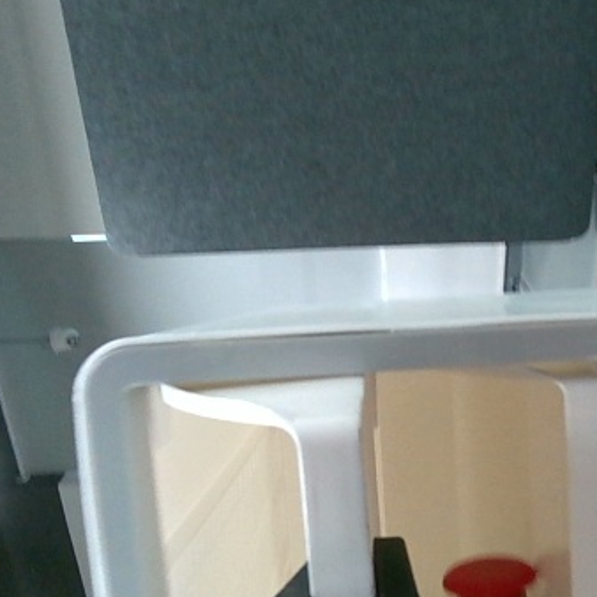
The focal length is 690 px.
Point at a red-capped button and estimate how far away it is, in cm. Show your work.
Location: (486, 581)
Edge pixels: (444, 581), (532, 581)
Apparent span = 532 - 444 = 88 px
True span ~ 3.6 cm
Distance = focal length * true span / apparent span = 690 * 3.6 / 88 = 28.2 cm
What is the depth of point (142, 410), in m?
0.18
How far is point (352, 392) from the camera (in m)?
0.16
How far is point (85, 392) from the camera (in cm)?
17.5
